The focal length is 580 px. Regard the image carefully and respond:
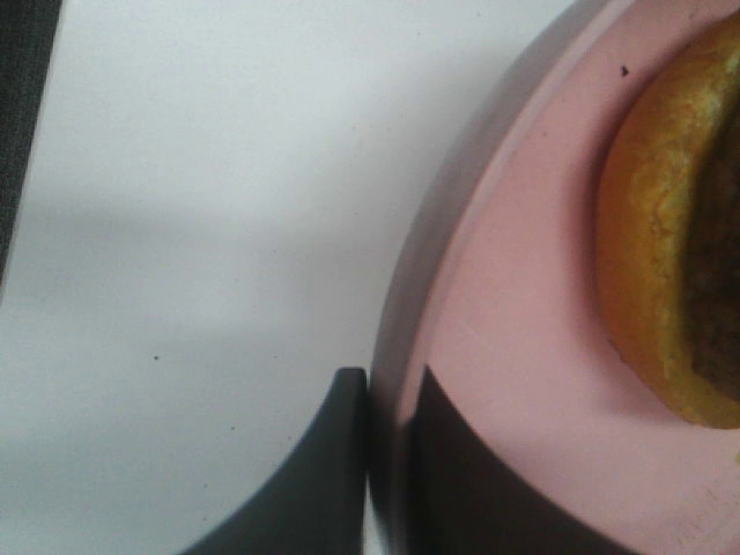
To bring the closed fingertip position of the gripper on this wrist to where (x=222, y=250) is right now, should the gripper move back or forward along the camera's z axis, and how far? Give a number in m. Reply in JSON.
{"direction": "forward", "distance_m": 0.060}

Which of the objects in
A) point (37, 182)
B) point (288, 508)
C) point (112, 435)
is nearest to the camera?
point (288, 508)

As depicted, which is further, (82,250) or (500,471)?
(82,250)

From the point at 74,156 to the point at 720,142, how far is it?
6.08 inches

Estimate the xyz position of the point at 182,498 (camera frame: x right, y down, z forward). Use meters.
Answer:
(-0.064, 0.082, 0.197)

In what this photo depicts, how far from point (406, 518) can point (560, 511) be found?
25 mm

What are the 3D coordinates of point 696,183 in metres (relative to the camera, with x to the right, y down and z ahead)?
(0.063, -0.014, 0.112)

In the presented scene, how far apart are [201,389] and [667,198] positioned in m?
0.147

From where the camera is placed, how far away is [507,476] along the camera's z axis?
3.13 inches

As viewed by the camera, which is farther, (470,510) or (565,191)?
(565,191)

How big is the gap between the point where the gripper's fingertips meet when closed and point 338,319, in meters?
0.085

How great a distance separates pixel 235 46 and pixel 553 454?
0.137 m

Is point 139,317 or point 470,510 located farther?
point 139,317

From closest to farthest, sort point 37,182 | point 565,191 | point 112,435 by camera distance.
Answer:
point 565,191
point 37,182
point 112,435

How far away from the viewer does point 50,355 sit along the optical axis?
0.552 ft

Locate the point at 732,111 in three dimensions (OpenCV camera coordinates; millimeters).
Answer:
(69, -28, 112)

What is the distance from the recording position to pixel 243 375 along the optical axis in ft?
0.638

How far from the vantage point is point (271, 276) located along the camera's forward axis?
0.188 m

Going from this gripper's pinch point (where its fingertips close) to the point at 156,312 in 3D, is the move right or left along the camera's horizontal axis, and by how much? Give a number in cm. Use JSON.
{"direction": "left", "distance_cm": 6.6}

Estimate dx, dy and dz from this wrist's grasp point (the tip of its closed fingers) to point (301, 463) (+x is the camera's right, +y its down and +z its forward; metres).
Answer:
(-0.010, -0.003, -0.041)

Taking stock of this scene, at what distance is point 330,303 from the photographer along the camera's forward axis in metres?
0.200

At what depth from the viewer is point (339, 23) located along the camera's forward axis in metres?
0.180

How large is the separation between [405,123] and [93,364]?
4.91 inches

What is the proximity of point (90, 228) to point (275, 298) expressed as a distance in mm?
59

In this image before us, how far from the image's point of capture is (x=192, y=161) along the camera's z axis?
0.171m

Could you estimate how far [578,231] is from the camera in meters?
0.123

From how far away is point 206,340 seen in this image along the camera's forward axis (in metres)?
0.186
